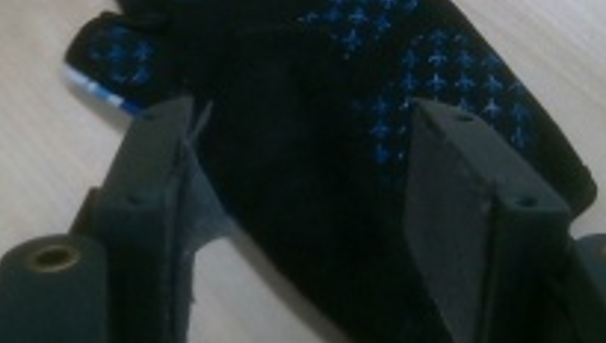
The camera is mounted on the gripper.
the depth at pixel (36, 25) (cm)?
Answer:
Estimated at 16.4 cm.
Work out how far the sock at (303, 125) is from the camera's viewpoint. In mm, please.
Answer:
It's 150 mm away.
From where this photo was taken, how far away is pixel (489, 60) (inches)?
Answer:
Somewhere near 6.5 in.
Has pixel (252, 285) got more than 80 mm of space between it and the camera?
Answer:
yes
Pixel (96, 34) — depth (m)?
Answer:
Pixel (96, 34) sits about 0.153 m away.
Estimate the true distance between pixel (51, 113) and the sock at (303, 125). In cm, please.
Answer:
Around 6.4 cm.
